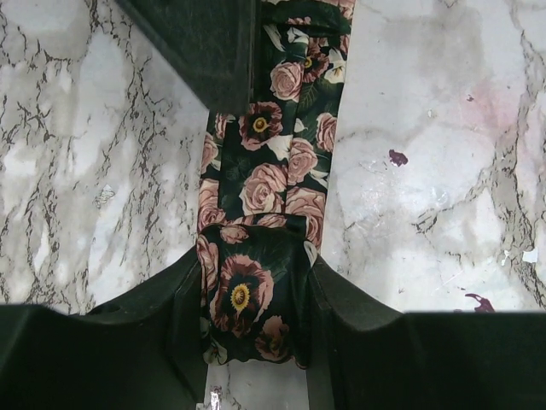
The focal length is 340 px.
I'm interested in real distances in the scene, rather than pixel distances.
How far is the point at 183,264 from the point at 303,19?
0.126 metres

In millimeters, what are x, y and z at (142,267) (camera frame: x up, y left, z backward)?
(-27, 61, -153)

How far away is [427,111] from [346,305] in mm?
126

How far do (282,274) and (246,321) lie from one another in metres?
0.018

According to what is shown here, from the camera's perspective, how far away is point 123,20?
172 millimetres

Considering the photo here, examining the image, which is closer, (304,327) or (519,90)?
(304,327)

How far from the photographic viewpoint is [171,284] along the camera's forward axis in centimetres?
8.9

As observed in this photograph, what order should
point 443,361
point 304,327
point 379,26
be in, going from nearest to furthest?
point 443,361, point 304,327, point 379,26

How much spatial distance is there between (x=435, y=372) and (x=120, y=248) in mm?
150

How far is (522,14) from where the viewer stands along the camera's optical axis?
17.4 centimetres

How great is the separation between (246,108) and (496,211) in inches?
5.16

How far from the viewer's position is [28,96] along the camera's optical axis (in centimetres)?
16.6

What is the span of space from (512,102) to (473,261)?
0.084m

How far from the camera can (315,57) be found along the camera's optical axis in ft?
0.522

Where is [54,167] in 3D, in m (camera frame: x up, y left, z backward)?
(0.020, 0.107, -0.160)

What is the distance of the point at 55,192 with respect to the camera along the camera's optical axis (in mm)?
158

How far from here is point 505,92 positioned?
168mm

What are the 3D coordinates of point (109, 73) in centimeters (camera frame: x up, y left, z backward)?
(6.8, 8.4, -16.8)

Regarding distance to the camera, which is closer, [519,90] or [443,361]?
[443,361]

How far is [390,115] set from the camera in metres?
0.165

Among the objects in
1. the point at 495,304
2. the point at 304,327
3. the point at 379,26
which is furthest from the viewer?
the point at 379,26

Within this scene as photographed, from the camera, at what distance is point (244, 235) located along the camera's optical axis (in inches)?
4.38

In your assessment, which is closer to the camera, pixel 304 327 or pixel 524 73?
pixel 304 327
